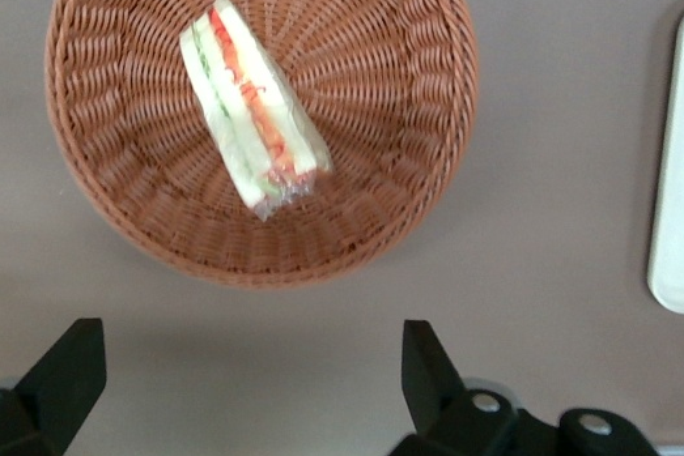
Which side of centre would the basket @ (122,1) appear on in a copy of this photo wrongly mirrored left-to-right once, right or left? right
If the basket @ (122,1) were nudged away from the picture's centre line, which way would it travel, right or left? left
